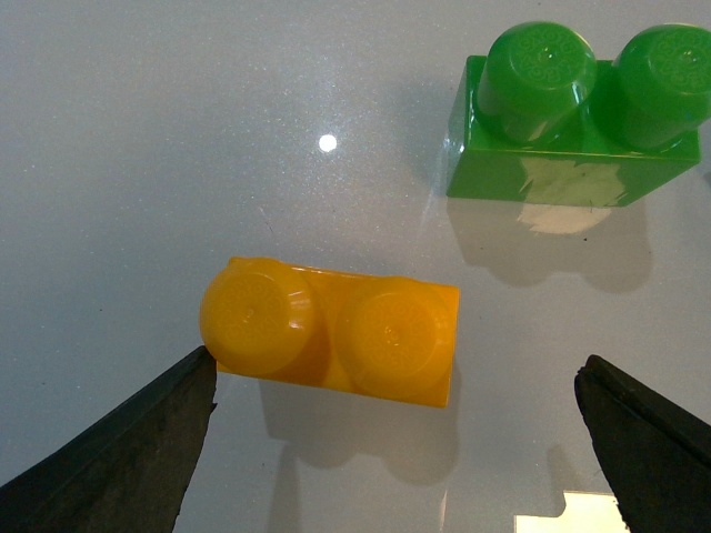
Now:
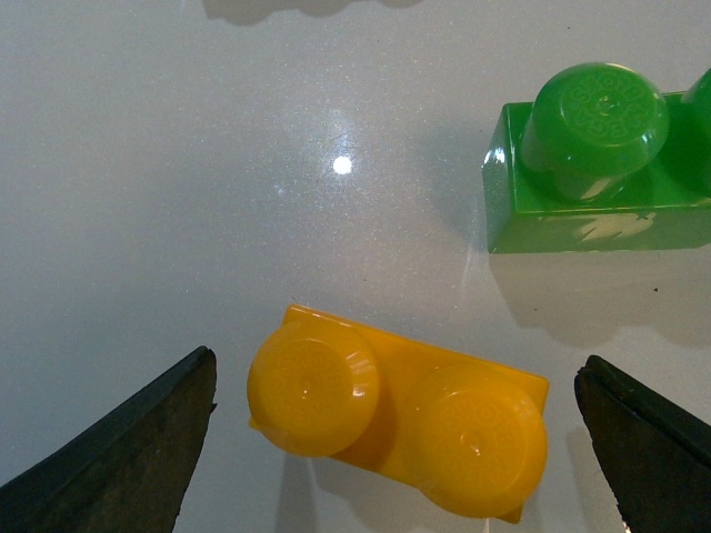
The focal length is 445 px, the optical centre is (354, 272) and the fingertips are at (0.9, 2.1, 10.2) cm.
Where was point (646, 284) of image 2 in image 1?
[577, 234]
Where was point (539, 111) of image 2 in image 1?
[492, 59]
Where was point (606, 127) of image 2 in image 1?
[543, 72]
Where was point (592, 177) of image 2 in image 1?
[532, 118]
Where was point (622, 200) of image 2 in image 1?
[557, 146]
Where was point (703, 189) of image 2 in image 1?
[624, 143]
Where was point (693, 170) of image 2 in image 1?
[616, 124]
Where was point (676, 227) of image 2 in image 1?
[602, 177]
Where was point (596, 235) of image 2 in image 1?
[536, 181]
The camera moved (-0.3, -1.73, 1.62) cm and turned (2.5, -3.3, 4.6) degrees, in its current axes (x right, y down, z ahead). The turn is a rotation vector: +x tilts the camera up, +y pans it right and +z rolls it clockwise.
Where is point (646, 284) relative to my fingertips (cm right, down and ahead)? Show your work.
In image 1: (577, 234)
Lens distortion: small
Corrected for the turn = (577, 234) rotated by (-2.5, 3.3, -4.6) degrees = (606, 233)
Parallax in y = 233 - 284 = -51 px
Pixels from centre = 233 - 272 = -39 px
Depth = (focal length * move down - pixels from centre * move ahead) / parallax = (445 * (-1.73) - (-39) * 1.62) / (-51) = (-769.85 - (-63.18)) / (-51) = -706.67 / (-51) = 13.9 cm
Right of the camera = (x - centre x) * depth / focal length = (646 - 354) * 13.9 / 445 = 9.1 cm
Down from the camera = (y - centre y) * depth / focal length = (284 - 272) * 13.9 / 445 = 0.4 cm
Offset = (right, down, depth) - fingertips = (9.1, 0.4, 13.9) - (0.9, 2.1, 10.2) = (8.2, -1.7, 3.7) cm
Would the fingertips close on that exact spot? no
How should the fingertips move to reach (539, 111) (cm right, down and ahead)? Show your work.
In image 1: (492, 59)
Lens distortion: small
Corrected for the turn = (492, 59) rotated by (-2.5, 3.3, -4.6) degrees = (501, 67)
Parallax in y = 67 - 111 = -44 px
Pixels from centre = 67 - 272 = -205 px
Depth = (focal length * move down - pixels from centre * move ahead) / parallax = (445 * (-1.73) - (-205) * 1.62) / (-44) = (-769.85 - (-332.1)) / (-44) = -437.75 / (-44) = 9.9 cm
Right of the camera = (x - centre x) * depth / focal length = (539 - 354) * 9.9 / 445 = 4.1 cm
Down from the camera = (y - centre y) * depth / focal length = (111 - 272) * 9.9 / 445 = -3.6 cm
Offset = (right, down, depth) - fingertips = (4.1, -3.6, 9.9) - (0.9, 2.1, 10.2) = (3.2, -5.7, -0.3) cm
Would the fingertips close on that exact spot? no
